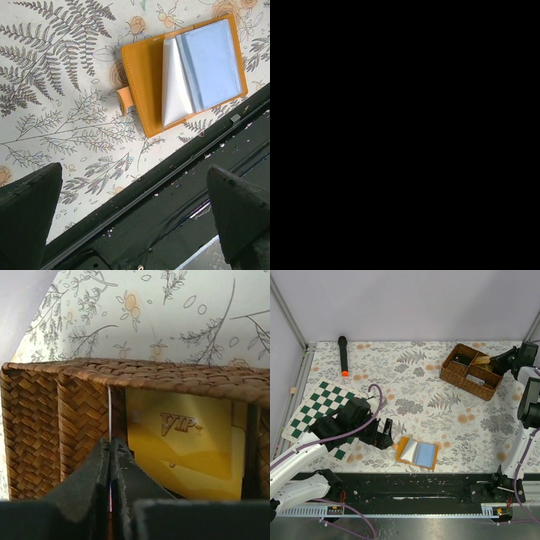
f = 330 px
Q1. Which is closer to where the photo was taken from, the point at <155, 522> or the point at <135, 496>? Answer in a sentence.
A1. In the depth comparison of the point at <155, 522> and the point at <135, 496>, the closer one is the point at <155, 522>.

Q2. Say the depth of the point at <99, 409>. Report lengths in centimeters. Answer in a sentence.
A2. From the viewpoint of this photo, the point at <99, 409> is 22.1 centimeters away.

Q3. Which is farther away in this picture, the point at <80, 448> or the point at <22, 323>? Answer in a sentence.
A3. Checking the point at <80, 448> against the point at <22, 323>, the farther from the camera turns out to be the point at <22, 323>.

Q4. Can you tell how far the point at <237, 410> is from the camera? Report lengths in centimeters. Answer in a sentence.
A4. From the viewpoint of this photo, the point at <237, 410> is 17.0 centimeters away.

